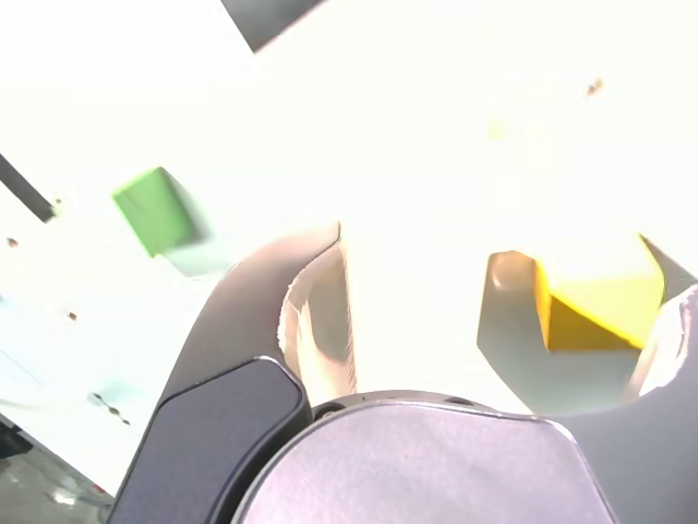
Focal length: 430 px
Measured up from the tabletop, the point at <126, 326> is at 0 mm.
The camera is 189 mm above the tabletop.
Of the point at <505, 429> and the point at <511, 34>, the point at <505, 429> is higher.
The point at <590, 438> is 150 mm above the tabletop.
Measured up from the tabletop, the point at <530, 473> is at 157 mm.
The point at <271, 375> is 146 mm above the tabletop.
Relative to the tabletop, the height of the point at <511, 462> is 156 mm.
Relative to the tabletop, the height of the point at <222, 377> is 148 mm.
